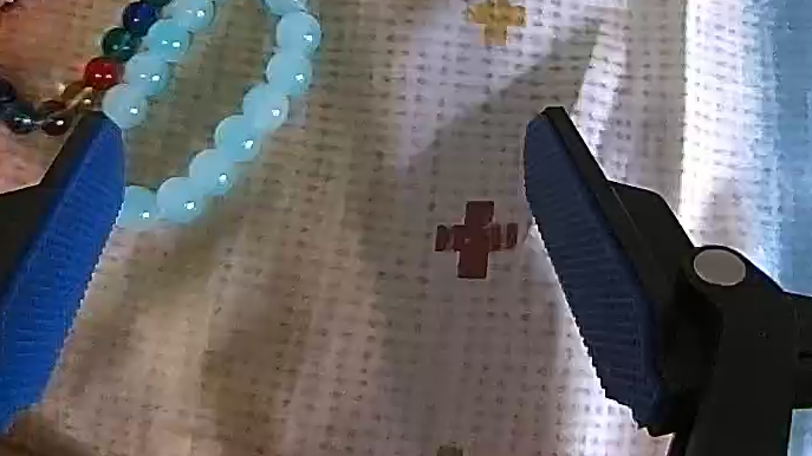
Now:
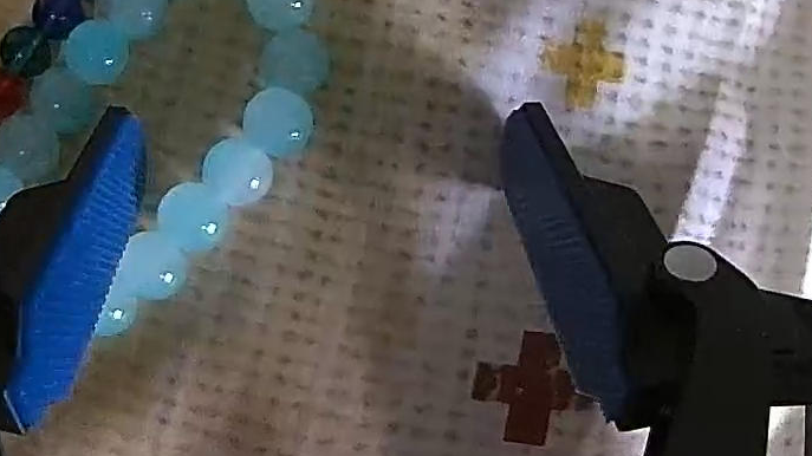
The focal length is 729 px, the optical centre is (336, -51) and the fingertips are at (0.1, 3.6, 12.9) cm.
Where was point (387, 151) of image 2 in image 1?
[363, 86]
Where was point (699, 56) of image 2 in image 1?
[582, 6]
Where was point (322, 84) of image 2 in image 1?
[317, 47]
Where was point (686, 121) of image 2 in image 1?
[575, 51]
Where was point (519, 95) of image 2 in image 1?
[452, 40]
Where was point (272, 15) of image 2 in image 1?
[281, 7]
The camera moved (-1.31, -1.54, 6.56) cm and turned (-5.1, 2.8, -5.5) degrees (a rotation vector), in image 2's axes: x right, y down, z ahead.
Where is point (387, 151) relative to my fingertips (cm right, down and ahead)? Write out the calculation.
Match in image 1: (363, 86)
Lens distortion: small
Without the rotation = (363, 86) rotated by (5.1, -2.8, 5.5) degrees = (317, 20)
Disparity in y = 20 − 151 = -131 px
Pixels from centre = 20 − (-51) = 71 px
Depth = (focal length × move down − pixels from centre × move ahead) ÷ disparity = (729 × (-1.54) − 71 × 6.56) ÷ (-131) = (-1122.66 − 465.76) ÷ (-131) = -1588.42 ÷ (-131) = 12.1 cm
Right of the camera ≈ 0.9 cm
Down from the camera ≈ 3.5 cm
From the fingertips = (right, down, depth) − fingertips = (0.9, 3.5, 12.1) − (0.1, 3.6, 12.9) = (0.8, -0.1, -0.8) cm
Would closing now pinch that exact spot? yes
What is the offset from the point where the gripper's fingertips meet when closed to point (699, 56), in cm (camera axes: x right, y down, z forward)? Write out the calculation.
Match in image 1: (582, 6)
Lens distortion: too large to triangulate
Estimated depth ≈ 12.3 cm
Right of the camera ≈ 6.8 cm
Down from the camera ≈ 2.0 cm
From the fingertips = (right, down, depth) − fingertips = (6.8, 2.0, 12.3) − (0.1, 3.6, 12.9) = (6.7, -1.6, -0.6) cm
Would closing now pinch that exact spot? no
